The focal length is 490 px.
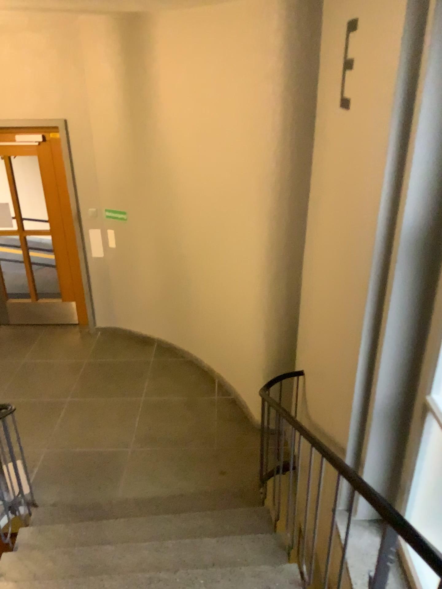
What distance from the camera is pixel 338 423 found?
258cm

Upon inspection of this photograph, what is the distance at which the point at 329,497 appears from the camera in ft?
7.25

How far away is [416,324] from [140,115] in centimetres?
353

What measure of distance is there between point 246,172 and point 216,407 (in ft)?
7.30

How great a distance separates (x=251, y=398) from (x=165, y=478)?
1.03m

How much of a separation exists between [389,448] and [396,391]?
1.09ft

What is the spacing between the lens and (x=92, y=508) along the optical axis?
3.35 m

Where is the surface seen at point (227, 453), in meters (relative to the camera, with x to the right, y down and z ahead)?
(0.07, 1.38, 4.07)

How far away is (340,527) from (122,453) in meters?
2.18

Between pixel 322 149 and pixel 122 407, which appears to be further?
pixel 122 407

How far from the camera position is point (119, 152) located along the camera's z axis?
495cm

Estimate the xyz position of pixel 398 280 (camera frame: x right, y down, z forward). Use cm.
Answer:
(73, -3, 200)

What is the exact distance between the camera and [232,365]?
183 inches

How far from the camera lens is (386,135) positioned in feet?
5.84

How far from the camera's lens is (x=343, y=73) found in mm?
2357

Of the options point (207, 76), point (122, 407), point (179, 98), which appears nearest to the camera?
point (207, 76)

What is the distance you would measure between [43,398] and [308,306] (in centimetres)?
290

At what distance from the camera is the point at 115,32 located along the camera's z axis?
4559 millimetres

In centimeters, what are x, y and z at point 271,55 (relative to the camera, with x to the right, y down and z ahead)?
(33, -148, 309)

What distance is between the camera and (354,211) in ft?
7.38

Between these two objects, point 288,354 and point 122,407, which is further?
point 122,407

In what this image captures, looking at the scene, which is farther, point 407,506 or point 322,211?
point 322,211

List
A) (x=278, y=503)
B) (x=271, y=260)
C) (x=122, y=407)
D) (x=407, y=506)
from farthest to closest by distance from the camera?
(x=122, y=407), (x=271, y=260), (x=278, y=503), (x=407, y=506)
